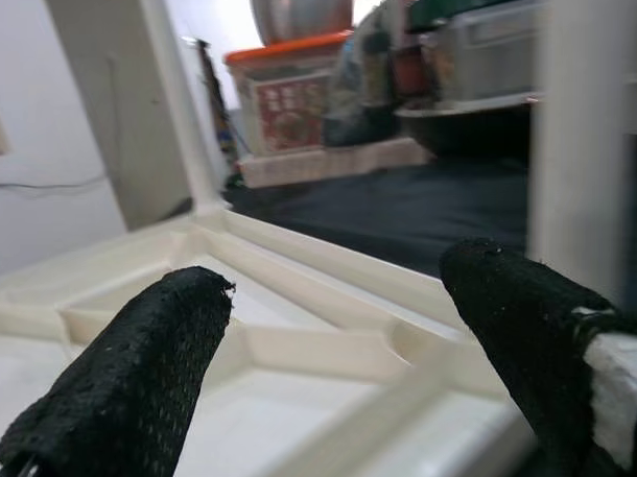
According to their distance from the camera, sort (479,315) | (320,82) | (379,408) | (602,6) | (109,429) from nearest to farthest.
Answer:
(109,429) < (479,315) < (602,6) < (379,408) < (320,82)

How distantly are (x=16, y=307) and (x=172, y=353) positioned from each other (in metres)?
0.44

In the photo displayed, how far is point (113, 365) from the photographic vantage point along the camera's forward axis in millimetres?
62

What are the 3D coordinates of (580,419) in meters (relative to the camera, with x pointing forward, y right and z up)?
(0.063, 0.039, -0.027)

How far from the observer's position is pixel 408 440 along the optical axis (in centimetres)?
19.4

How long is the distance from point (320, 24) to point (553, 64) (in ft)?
3.39

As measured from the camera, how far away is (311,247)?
1.378ft

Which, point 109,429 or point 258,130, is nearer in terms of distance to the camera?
point 109,429

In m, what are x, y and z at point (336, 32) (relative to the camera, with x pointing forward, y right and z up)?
(1.096, 0.048, 0.534)

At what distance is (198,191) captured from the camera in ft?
1.97

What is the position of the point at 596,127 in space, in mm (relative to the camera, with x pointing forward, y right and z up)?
(177, 118, 47)

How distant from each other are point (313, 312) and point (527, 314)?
0.27 metres

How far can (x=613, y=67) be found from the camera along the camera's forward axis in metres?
0.17

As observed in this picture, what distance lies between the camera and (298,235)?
0.45 metres

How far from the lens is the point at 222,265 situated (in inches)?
19.26

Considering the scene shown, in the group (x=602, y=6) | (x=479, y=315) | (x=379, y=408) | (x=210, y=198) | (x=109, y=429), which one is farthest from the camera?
(x=210, y=198)

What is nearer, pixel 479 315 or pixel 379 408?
pixel 479 315

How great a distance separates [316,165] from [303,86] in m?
0.20

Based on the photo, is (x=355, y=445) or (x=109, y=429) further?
(x=355, y=445)

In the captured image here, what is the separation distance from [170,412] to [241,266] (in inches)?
15.46

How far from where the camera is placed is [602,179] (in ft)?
0.60

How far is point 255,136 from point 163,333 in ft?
3.75

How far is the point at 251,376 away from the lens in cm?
27.4
